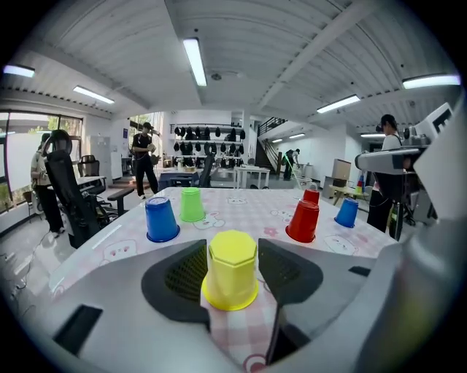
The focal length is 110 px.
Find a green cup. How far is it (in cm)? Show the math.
Position in the image: (192, 205)
Endpoints: (181, 204), (201, 204)
Size in pixels = 201 − 181 = 20 px
Real size ≈ 5.2 cm
Distance = focal length × real size ÷ size in pixels = 110 × 5.2 ÷ 20 = 28.6 cm
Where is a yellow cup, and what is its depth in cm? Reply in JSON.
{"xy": [229, 286], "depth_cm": 7.8}
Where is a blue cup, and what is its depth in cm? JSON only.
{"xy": [163, 228], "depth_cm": 18.8}
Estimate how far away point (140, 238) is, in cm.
18.2
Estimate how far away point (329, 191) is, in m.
3.003
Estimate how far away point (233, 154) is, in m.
3.132
